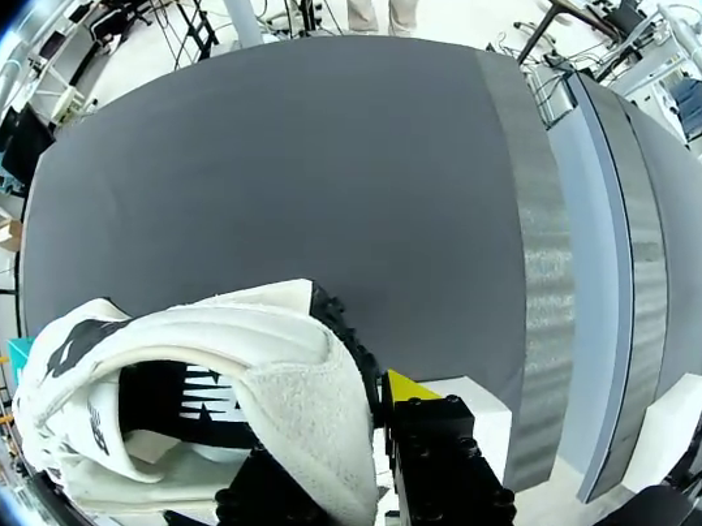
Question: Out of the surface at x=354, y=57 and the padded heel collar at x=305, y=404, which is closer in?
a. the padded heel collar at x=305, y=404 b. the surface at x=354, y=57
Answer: a. the padded heel collar at x=305, y=404

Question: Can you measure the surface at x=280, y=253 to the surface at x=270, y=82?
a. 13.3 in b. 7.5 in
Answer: a. 13.3 in

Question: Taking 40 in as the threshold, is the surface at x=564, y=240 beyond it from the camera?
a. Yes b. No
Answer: b. No

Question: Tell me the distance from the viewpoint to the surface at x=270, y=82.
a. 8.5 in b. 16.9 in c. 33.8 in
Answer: b. 16.9 in

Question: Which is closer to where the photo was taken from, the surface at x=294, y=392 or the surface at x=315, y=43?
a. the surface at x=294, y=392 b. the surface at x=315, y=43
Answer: a. the surface at x=294, y=392

